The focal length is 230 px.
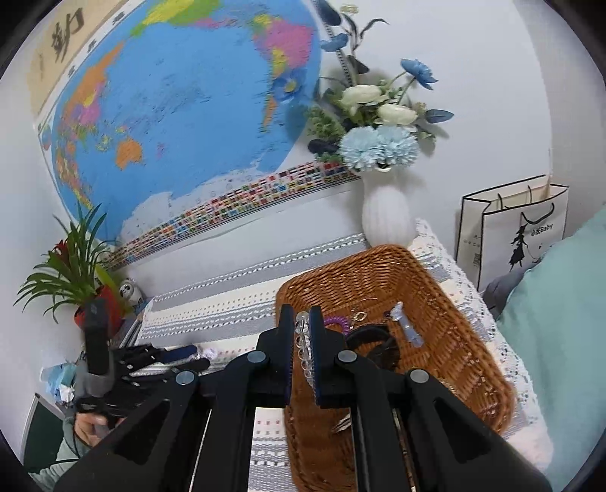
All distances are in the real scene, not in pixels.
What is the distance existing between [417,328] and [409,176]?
298mm

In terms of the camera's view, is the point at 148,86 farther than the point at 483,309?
Yes

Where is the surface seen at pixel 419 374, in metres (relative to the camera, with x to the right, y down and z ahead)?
(0.042, 0.043, 0.066)

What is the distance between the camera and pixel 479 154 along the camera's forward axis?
0.358 metres

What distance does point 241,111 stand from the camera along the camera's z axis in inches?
13.96

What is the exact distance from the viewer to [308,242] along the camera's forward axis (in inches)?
19.61

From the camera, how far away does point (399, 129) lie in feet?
0.844

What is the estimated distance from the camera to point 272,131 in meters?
0.376

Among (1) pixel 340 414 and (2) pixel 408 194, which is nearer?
(1) pixel 340 414

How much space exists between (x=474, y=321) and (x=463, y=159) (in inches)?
13.17

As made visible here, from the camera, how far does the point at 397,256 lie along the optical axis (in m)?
0.307

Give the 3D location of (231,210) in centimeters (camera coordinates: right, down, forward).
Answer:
(-14.6, -8.5, 46.4)

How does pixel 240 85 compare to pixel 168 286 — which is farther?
pixel 168 286

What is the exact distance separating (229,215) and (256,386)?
0.443 meters

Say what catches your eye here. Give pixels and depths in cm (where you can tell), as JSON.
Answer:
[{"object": "clear clip", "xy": [407, 326]}, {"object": "black band", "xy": [373, 337]}, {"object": "world map", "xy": [178, 106], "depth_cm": 34.0}, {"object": "basket", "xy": [474, 341], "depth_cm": 16.2}, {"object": "purple spiral hair tie", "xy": [336, 320]}, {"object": "potted plant", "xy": [80, 273]}]

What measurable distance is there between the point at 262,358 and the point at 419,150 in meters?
0.449

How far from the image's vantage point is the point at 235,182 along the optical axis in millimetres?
431

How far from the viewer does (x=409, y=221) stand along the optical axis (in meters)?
0.342
